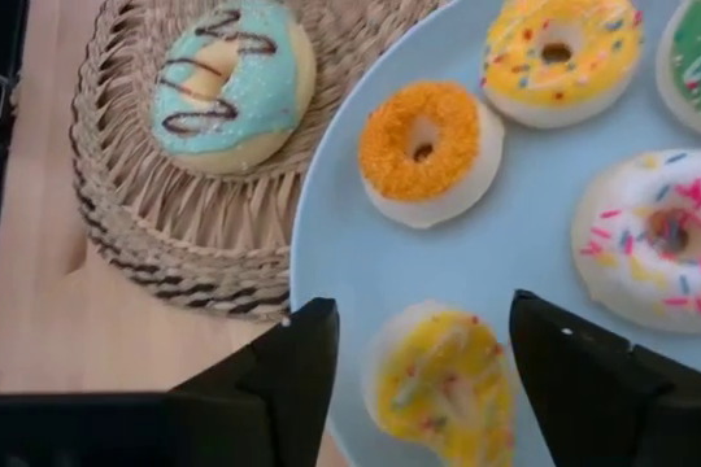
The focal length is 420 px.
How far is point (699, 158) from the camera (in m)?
0.098
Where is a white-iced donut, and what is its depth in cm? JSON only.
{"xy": [684, 238], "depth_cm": 9.9}
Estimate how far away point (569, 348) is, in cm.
7.7
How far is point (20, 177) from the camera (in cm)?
24.6
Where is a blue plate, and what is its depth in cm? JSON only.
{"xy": [378, 265], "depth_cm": 13.3}
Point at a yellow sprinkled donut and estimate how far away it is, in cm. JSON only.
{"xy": [562, 49], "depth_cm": 12.6}
